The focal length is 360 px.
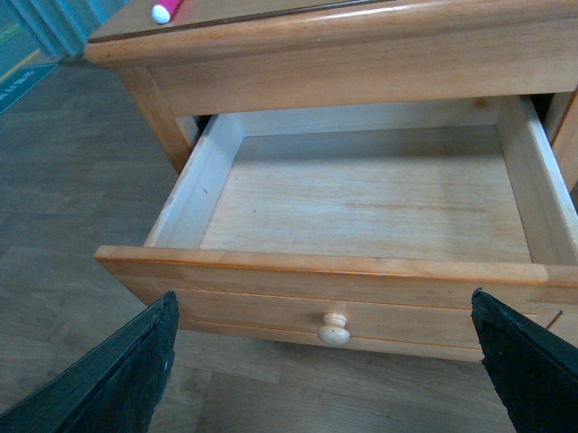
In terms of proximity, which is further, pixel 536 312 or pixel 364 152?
pixel 364 152

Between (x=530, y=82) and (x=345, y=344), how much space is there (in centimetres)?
27.1

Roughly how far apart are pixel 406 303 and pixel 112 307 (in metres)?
0.715

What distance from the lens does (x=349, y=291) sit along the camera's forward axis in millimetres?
250

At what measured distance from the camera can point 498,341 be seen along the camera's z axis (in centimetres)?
8.9

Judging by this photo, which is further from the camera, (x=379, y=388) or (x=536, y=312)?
(x=379, y=388)

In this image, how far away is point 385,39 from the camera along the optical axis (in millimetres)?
280

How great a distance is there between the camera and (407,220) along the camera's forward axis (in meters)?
0.374

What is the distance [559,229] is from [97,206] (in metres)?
1.057

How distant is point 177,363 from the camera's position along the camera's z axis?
652 mm

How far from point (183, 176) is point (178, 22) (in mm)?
144

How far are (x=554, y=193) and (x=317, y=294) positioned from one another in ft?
0.669

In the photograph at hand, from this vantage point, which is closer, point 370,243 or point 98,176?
point 370,243

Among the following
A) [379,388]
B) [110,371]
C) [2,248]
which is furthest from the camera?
[2,248]

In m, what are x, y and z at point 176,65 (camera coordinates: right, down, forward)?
(-0.106, -0.146, 0.336)

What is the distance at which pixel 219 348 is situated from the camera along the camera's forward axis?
65.5cm

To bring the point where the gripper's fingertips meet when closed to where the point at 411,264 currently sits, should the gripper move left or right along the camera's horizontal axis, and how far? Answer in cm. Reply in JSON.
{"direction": "right", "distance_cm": 6.9}

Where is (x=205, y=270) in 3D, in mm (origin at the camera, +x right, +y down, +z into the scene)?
(-62, 36, 266)

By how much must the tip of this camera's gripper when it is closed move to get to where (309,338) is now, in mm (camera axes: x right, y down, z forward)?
(10, 87, 234)

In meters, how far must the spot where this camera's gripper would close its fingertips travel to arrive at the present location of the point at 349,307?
0.176

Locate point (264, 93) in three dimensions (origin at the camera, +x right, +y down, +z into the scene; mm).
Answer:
(-24, -122, 343)

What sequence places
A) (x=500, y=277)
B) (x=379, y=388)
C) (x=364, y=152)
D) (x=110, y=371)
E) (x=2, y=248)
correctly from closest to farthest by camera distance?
(x=110, y=371)
(x=500, y=277)
(x=364, y=152)
(x=379, y=388)
(x=2, y=248)

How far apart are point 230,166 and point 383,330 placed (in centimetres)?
29.0

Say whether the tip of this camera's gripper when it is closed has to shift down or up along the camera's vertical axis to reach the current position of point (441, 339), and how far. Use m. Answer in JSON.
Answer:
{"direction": "down", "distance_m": 0.072}

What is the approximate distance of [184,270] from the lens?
0.272 metres

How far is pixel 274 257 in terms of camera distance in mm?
251

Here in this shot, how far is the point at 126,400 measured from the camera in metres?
0.074
